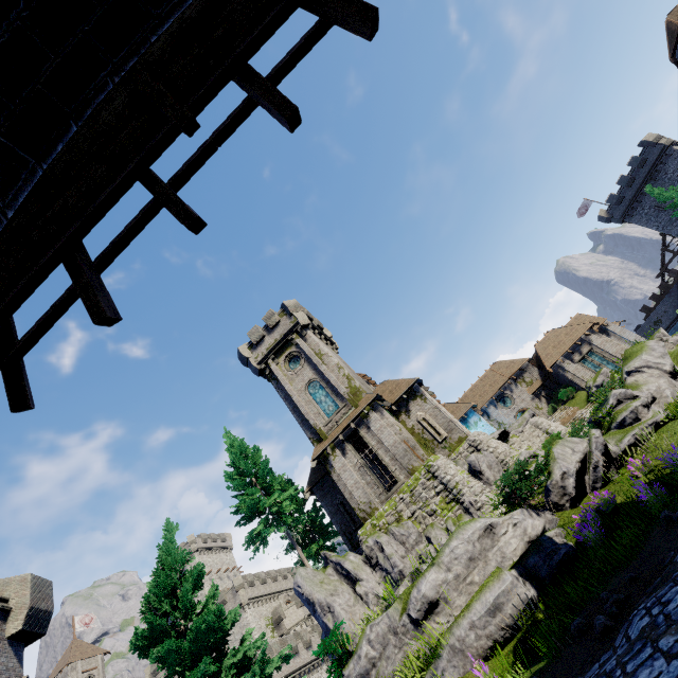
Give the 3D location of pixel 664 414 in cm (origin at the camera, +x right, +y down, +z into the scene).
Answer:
(1173, 273, 1221)

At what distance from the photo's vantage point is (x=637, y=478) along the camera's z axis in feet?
34.5

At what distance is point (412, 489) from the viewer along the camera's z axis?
68.5 ft

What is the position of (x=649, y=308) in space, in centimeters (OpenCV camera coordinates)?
(4781, -464, 5212)

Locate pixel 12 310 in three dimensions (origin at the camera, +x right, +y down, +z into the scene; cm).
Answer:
(-299, -26, 311)

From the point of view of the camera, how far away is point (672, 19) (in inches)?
1052

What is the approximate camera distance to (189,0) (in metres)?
1.87

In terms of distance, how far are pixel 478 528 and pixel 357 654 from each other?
478cm

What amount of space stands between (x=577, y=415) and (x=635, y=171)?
41.3 meters

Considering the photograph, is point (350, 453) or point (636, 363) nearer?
point (636, 363)

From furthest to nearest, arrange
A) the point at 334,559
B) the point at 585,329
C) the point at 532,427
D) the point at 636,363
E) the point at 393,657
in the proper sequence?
the point at 585,329
the point at 532,427
the point at 334,559
the point at 636,363
the point at 393,657

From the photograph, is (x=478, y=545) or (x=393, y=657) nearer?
(x=393, y=657)

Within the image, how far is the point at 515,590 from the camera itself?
27.7 ft

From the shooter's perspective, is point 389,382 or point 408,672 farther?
point 389,382

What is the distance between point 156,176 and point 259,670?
15.1 metres

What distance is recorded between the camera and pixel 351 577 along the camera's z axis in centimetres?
1898

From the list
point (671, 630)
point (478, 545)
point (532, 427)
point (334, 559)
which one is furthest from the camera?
point (532, 427)

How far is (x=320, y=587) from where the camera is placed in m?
18.9

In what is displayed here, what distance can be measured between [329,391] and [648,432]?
1941 centimetres

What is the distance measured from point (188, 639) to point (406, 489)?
13.2 meters

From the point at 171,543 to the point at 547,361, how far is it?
38.2 metres

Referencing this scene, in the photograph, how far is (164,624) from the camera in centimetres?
1291

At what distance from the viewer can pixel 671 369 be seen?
16.3 meters
